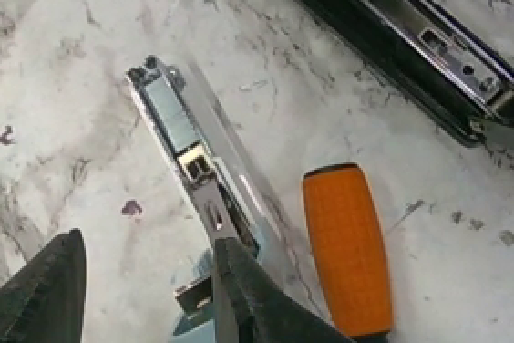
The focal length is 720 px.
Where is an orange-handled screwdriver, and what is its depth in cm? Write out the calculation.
Pixel: (347, 247)
Edges: (317, 271), (384, 256)
Size in pixels = √((384 − 317)² + (271 − 256)²) = 69 px
Actual size ≈ 2.5 cm
Distance from the camera = focal length × actual size ÷ size in pixels = 720 × 2.5 ÷ 69 = 26.1 cm
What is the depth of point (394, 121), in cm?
29.2
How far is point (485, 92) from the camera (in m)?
0.255
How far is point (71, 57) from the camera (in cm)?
35.3
